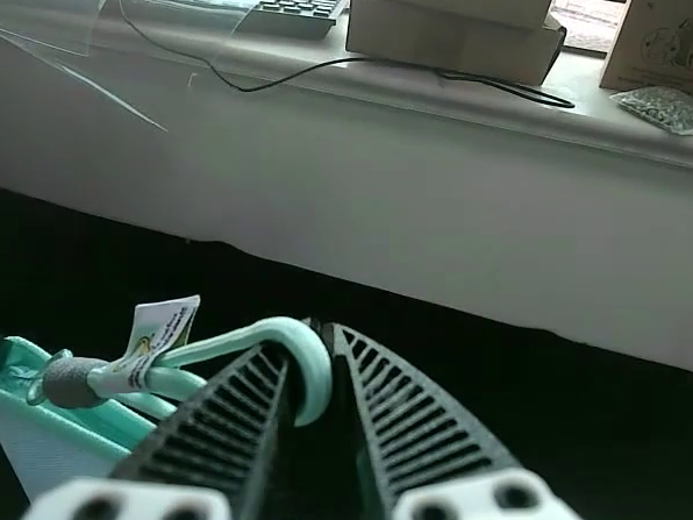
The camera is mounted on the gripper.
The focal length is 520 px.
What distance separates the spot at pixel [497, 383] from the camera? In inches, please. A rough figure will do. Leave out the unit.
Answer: 23
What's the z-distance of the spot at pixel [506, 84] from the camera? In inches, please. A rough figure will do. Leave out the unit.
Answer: 20
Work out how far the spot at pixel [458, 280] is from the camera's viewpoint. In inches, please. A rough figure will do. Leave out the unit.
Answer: 25
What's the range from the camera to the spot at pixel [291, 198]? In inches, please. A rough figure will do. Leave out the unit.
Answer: 25
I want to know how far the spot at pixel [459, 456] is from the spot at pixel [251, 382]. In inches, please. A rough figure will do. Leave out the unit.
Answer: 2
